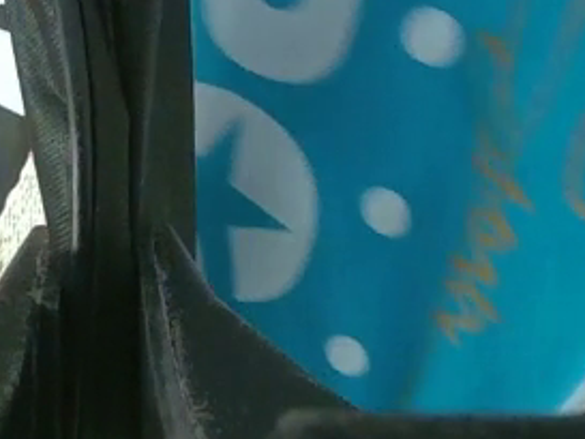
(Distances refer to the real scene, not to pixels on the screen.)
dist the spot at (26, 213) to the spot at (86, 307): 37 mm.
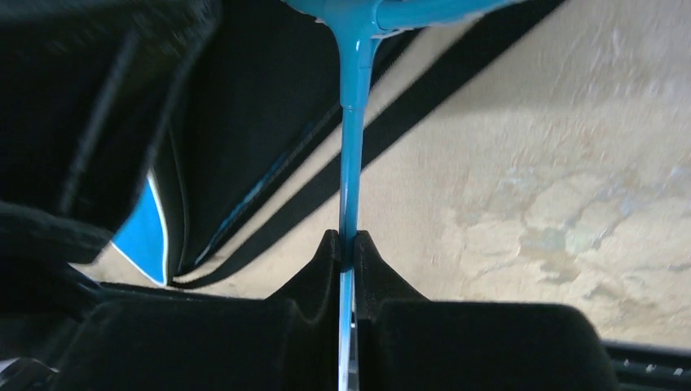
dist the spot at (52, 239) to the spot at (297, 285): 54 mm.
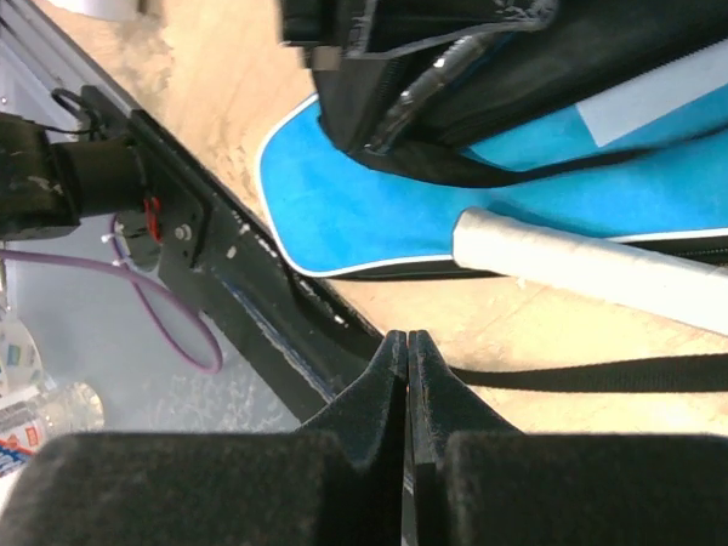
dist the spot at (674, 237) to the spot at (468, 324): 128 mm.
